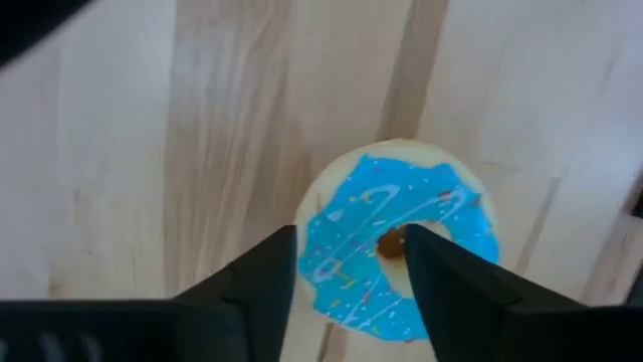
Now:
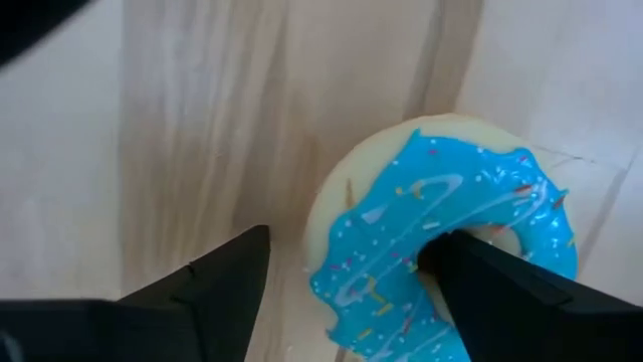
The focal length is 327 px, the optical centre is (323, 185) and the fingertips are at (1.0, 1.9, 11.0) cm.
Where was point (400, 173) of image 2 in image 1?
[353, 185]
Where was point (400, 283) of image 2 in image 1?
[360, 265]
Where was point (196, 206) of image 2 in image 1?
[219, 204]
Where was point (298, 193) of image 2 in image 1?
[296, 195]
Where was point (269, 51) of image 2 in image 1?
[274, 93]
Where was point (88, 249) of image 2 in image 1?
[141, 236]
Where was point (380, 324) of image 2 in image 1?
[347, 295]
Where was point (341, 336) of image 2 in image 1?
[319, 305]
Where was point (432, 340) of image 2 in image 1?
[387, 308]
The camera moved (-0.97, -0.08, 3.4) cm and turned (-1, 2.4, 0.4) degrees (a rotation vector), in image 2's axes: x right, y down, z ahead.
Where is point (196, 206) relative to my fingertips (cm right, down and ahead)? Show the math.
Same point in image 1: (219, 204)
Lens distortion: small
With the camera's turn undone = (219, 204) rotated by (1, -2.4, -0.4) degrees = (204, 199)
Shift in x = 204 - 196 = 8 px, too small to triangulate
Depth ≈ 10.8 cm
Right of the camera = (x - centre x) * depth / focal length = (196 - 323) * 10.8 / 327 = -4.2 cm
Down from the camera = (y - centre y) * depth / focal length = (206 - 185) * 10.8 / 327 = 0.7 cm
From the fingertips = (right, down, depth) - fingertips = (-4.2, 0.7, 10.8) - (1.0, 1.9, 11.0) = (-5.2, -1.2, -0.2) cm
Between the fingers? no
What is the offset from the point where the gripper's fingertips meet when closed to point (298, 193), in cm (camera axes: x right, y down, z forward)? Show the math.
Same point in image 1: (296, 195)
Lens distortion: small
With the camera's turn undone = (296, 195) rotated by (1, -2.4, -0.4) degrees = (282, 190)
Shift in x = 282 - 298 = -16 px
Pixels from centre = 282 - 323 = -41 px
Depth = (focal length * move right - pixels from centre * move ahead) / shift = (327 * (-0.97) - (-41) * 3.4) / (-16) = (-317.19 - (-139.4)) / (-16) = -177.79 / (-16) = 11.1 cm
Right of the camera = (x - centre x) * depth / focal length = (298 - 323) * 11.1 / 327 = -0.8 cm
Down from the camera = (y - centre y) * depth / focal length = (193 - 185) * 11.1 / 327 = 0.3 cm
From the fingertips = (right, down, depth) - fingertips = (-0.8, 0.3, 11.1) - (1.0, 1.9, 11.0) = (-1.8, -1.6, 0.1) cm
Between the fingers? maybe
